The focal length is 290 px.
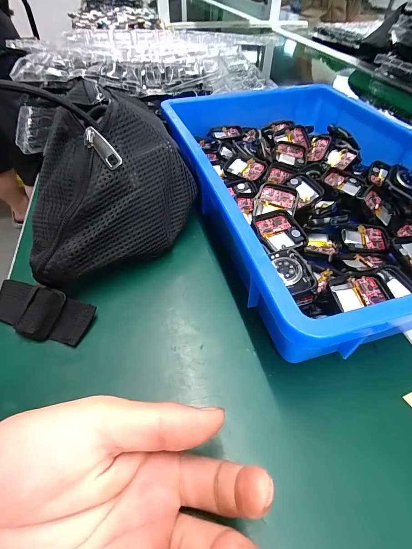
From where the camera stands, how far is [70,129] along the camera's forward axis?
234mm

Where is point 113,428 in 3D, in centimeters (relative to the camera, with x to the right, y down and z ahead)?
(-4.1, 6.9, 13.0)

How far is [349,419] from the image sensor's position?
0.585ft

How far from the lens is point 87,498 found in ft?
0.398

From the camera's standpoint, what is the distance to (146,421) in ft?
0.442

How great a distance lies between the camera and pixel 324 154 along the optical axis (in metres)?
0.346

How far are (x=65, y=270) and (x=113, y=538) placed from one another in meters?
0.166

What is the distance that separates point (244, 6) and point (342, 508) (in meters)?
2.690

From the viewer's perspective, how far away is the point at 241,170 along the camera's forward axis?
0.327 metres

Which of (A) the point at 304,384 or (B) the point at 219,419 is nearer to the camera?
(B) the point at 219,419

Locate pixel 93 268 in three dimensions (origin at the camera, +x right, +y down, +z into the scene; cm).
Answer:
(-9.0, -0.5, 23.4)

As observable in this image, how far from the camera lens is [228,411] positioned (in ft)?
0.599

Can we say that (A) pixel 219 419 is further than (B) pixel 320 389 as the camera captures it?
No

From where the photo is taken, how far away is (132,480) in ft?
0.438

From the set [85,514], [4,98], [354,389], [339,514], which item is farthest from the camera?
[4,98]

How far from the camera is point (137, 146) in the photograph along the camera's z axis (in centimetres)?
24.3

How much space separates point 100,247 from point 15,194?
127.9 centimetres

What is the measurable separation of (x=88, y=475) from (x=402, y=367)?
200 millimetres

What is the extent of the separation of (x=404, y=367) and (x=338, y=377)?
0.050m

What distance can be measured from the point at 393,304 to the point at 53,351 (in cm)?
22.4

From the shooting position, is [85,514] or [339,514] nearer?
[85,514]

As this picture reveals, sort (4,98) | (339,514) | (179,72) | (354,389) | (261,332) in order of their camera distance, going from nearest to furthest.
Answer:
(339,514)
(354,389)
(261,332)
(179,72)
(4,98)

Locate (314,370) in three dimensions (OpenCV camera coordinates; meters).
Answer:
(0.073, 0.065, 0.197)
